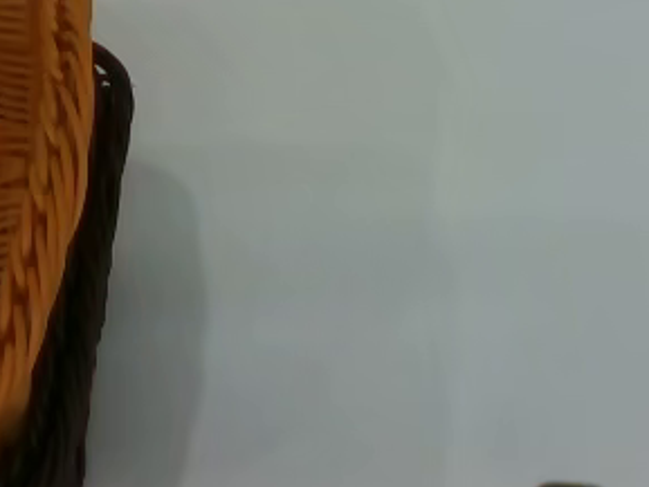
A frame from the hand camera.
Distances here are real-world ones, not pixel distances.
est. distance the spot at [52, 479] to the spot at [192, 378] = 119 mm
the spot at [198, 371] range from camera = 534 mm
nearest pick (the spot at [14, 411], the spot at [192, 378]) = the spot at [14, 411]
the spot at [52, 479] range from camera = 418 mm
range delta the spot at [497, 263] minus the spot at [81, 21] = 105 mm
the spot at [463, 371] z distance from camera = 522 mm
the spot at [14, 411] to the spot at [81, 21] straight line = 127 mm
